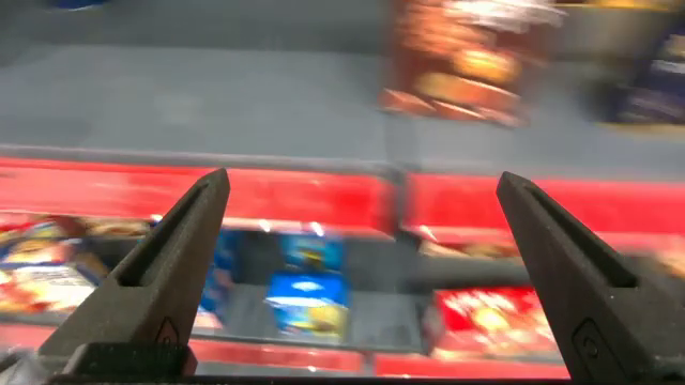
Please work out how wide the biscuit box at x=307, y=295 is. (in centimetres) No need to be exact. About 10 cm.
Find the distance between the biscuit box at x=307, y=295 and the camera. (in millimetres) That's 431 mm.
